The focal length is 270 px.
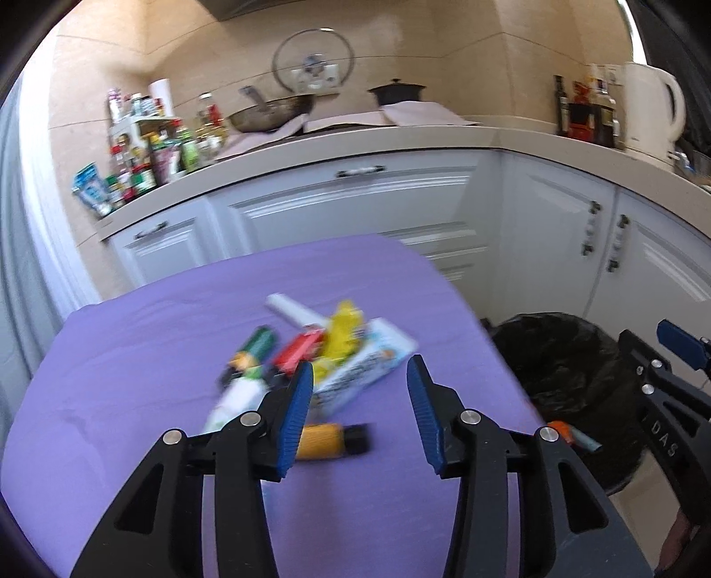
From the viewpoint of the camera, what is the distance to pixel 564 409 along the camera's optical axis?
28.5 centimetres

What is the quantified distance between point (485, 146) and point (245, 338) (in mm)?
722

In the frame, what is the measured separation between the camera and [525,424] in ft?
0.484

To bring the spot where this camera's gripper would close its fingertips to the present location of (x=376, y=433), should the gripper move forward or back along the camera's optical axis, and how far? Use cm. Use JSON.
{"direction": "forward", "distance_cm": 3.7}

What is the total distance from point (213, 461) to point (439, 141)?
71.8 cm

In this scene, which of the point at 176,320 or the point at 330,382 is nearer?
the point at 330,382

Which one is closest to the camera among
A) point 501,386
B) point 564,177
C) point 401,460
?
point 401,460

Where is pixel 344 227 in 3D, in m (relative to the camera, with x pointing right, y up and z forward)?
(-0.037, 0.185, 0.693)

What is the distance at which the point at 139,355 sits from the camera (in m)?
0.258

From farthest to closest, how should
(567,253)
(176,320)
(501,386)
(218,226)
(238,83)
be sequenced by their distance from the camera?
(238,83) > (218,226) > (567,253) > (176,320) > (501,386)

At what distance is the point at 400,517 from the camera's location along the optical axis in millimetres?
117

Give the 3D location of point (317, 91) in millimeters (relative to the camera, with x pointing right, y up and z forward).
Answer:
(-165, 825, 845)

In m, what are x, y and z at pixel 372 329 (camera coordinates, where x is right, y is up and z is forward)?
(0.011, -0.025, 0.221)

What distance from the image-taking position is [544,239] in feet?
1.832

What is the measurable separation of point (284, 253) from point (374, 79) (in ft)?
3.258

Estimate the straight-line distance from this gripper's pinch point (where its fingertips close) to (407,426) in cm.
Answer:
7.1

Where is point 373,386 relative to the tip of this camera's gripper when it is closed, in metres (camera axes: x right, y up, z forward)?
(0.012, -0.032, 0.069)

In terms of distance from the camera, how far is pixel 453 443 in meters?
0.069

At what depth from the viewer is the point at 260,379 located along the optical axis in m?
0.196

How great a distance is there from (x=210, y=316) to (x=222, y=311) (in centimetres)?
1.7

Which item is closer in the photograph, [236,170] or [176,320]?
[176,320]

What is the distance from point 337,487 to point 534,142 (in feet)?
2.342

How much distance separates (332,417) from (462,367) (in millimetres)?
107

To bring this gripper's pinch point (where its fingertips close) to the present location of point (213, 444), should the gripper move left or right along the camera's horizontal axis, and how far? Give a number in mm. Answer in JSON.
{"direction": "left", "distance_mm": 45}

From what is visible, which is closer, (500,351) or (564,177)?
(500,351)

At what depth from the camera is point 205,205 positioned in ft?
1.899

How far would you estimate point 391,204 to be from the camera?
67.4cm
